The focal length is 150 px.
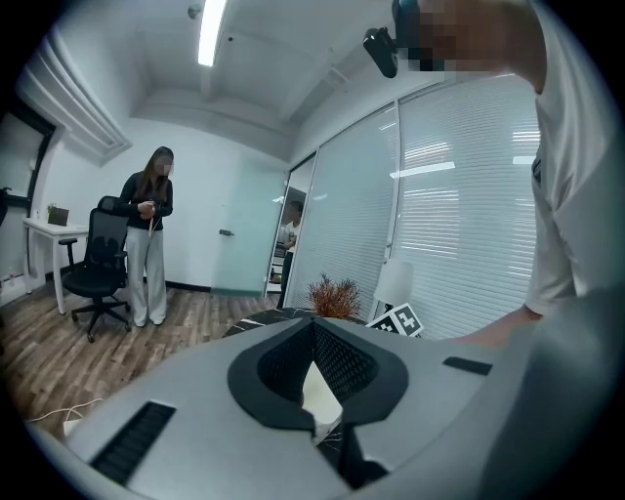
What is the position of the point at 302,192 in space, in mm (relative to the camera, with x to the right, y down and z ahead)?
(-191, -1045, 2706)

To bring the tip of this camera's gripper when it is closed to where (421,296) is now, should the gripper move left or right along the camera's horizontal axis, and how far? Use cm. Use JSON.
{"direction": "right", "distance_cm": 52.7}

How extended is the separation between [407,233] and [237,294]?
2.50m

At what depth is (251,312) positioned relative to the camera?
1890 millimetres

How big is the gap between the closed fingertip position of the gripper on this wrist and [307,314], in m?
0.69

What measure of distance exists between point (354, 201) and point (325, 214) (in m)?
0.34

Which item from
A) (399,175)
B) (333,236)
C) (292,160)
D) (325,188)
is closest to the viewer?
(399,175)

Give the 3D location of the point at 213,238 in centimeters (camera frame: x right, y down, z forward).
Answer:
(-151.2, -13.6, 201.0)

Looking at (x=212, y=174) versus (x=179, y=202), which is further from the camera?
(x=212, y=174)

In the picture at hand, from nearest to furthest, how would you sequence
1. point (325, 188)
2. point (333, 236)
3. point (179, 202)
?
point (333, 236) → point (325, 188) → point (179, 202)

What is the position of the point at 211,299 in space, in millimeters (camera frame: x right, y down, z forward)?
(-1519, 781, 1905)

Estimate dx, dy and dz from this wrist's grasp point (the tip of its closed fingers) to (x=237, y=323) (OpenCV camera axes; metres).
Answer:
(-0.308, 0.254, 0.410)

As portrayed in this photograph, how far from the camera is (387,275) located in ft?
1.78

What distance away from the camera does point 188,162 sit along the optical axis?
166.3 centimetres

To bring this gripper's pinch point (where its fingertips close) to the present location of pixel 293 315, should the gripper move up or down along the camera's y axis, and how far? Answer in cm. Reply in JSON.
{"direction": "down", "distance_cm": 29.1}

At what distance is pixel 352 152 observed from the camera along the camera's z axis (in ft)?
3.92

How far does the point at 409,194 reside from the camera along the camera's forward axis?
2.399ft

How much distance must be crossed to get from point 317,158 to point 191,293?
267.3 cm

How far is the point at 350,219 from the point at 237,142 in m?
2.37

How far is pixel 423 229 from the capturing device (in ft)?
2.14

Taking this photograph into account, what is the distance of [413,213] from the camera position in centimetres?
70.5

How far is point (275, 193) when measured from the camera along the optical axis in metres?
2.45

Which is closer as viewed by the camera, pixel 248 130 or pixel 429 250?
pixel 429 250

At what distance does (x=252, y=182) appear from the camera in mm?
2220

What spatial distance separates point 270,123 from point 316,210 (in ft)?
7.50

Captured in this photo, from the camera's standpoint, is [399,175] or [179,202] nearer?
[399,175]

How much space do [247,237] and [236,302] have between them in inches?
40.86
